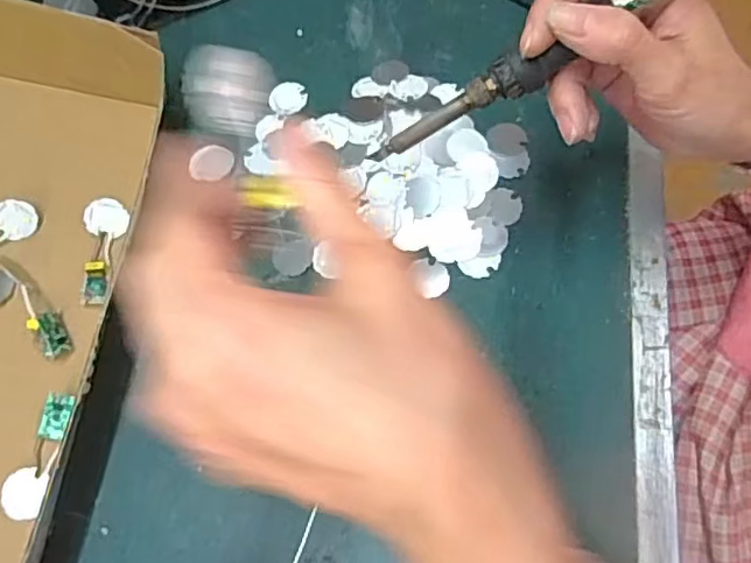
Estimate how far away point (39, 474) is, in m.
0.35
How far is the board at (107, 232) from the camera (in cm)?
39.7
